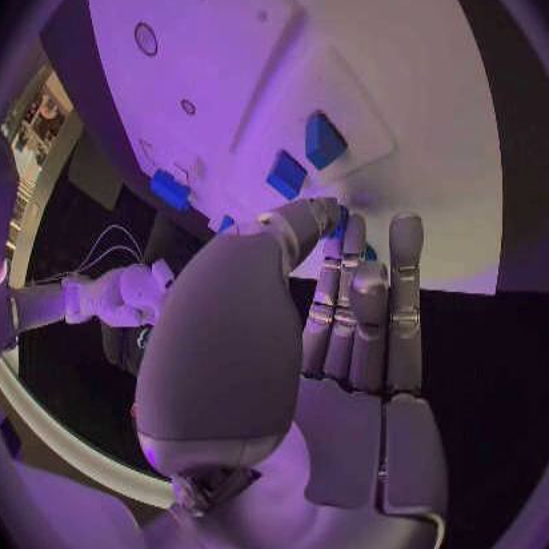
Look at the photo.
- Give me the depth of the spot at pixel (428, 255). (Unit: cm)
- 11.9cm
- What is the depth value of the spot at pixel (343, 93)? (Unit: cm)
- 6.0cm
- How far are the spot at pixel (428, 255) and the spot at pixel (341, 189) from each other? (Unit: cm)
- 9.2cm
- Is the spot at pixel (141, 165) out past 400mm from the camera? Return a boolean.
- False
